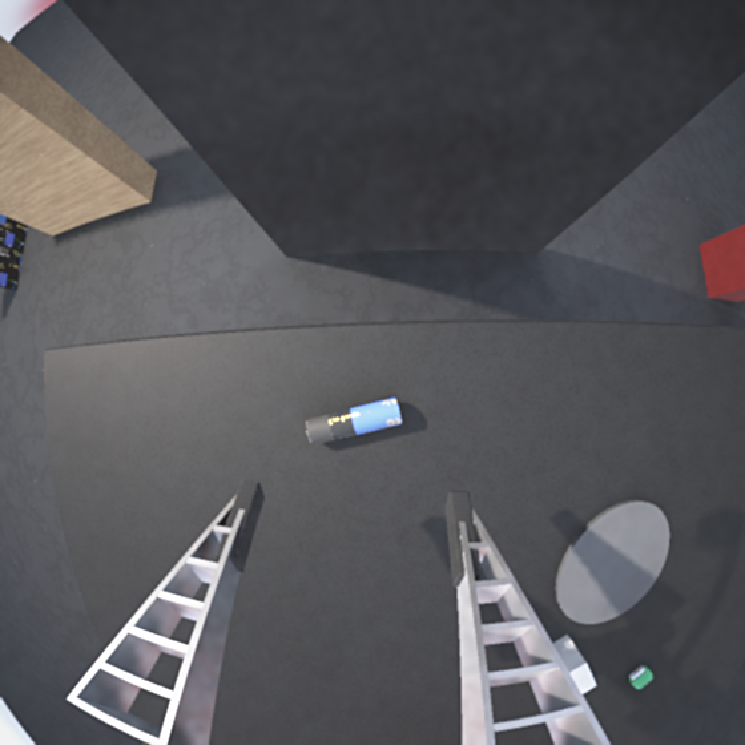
The plug is to the right of the end effector, true? True or false?
=> true
How long is a straight line from the fingertips to pixel 296,488? Use mm.
=> 81
In image terms, is the coaster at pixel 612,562 left of the end effector? True or false?
=> false
How far are you from the battery? Measure from the fingertips. Use mm.
=> 58
